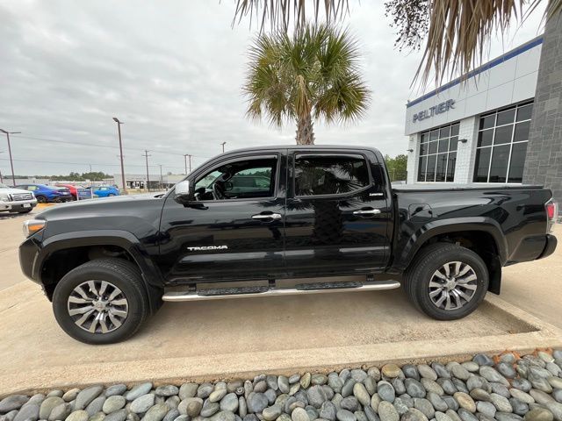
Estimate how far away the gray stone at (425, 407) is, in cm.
177.7
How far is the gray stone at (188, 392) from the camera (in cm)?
191.5
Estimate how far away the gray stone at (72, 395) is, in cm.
188.3
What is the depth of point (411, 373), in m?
2.02
